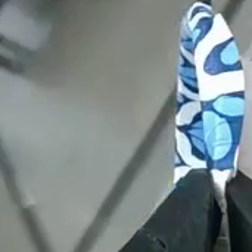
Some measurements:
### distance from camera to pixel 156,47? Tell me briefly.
Along the camera's viewing axis, pixel 156,47 is 1957 millimeters out.

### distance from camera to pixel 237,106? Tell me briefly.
Along the camera's viewing axis, pixel 237,106 is 105 millimeters out.

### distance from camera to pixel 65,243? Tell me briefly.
Along the camera's viewing axis, pixel 65,243 is 1959 millimeters out.

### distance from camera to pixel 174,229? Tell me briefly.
Along the camera's viewing axis, pixel 174,229 is 75 millimeters out.

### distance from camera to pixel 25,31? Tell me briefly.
Along the camera's viewing axis, pixel 25,31 is 3037 millimeters out.

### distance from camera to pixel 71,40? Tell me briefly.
Along the camera's viewing axis, pixel 71,40 is 2545 millimeters out.

